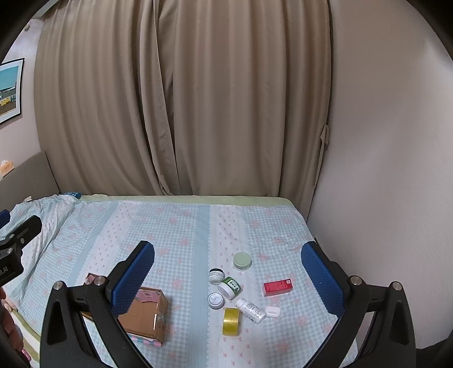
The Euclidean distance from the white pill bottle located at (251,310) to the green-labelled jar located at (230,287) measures eleven centimetres.
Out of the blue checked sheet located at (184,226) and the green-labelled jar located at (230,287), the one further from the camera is the blue checked sheet.
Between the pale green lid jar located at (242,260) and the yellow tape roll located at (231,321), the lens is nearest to the yellow tape roll.
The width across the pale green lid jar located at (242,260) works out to seven centimetres.
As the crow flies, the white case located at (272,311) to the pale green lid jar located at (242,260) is twenty-three centimetres.
